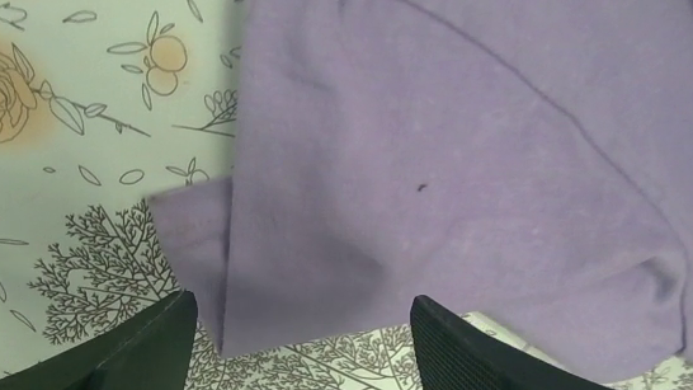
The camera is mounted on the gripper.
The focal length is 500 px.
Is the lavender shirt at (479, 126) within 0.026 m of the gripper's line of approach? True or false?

false

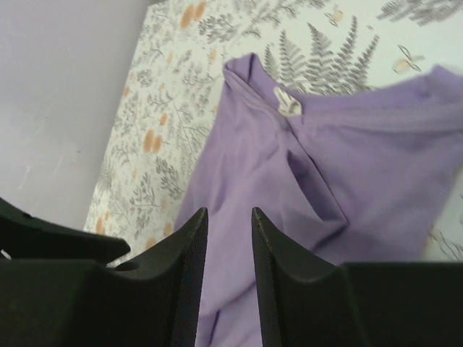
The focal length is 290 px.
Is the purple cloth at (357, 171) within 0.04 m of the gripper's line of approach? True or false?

false

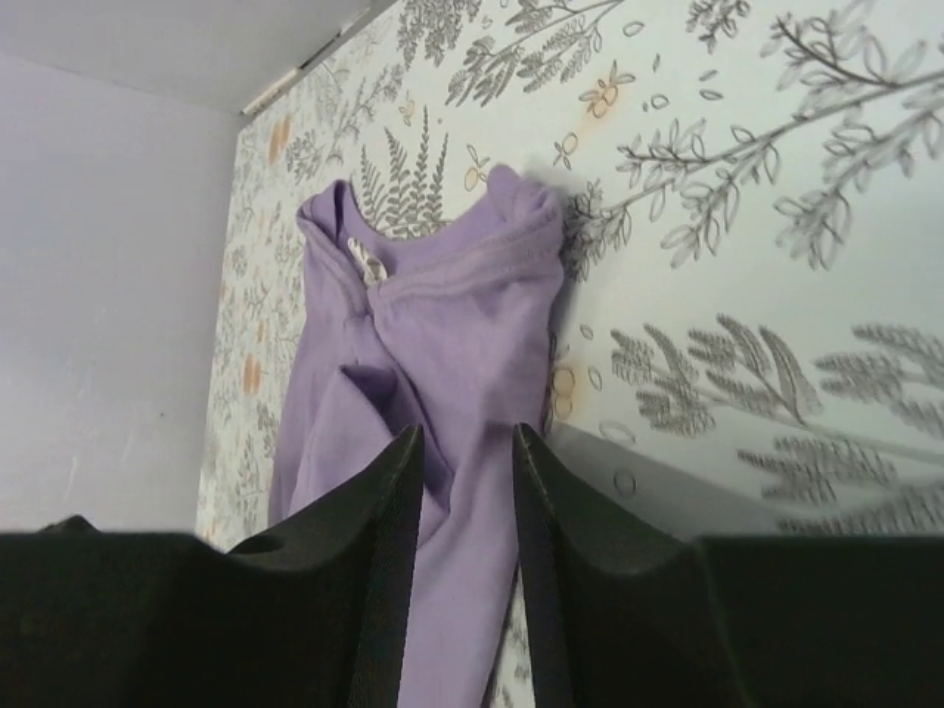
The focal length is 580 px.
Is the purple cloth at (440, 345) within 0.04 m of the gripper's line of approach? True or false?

true

